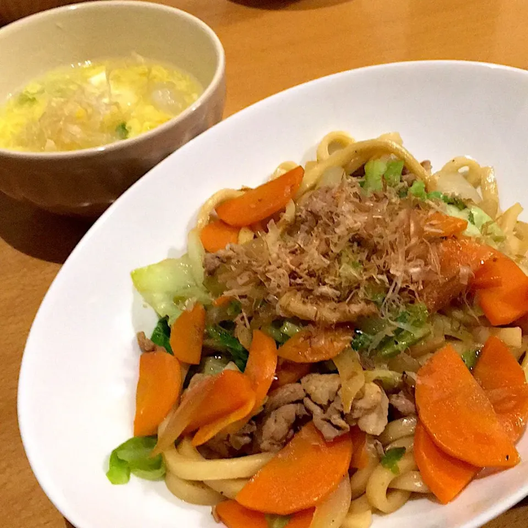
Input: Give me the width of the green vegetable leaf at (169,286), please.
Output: That'd be about 0.037 m.
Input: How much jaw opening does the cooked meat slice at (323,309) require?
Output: Just about 0.015 m.
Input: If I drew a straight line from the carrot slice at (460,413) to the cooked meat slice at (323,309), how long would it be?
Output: I get 0.066 m.
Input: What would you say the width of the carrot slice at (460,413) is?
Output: I'd say 0.026 m.
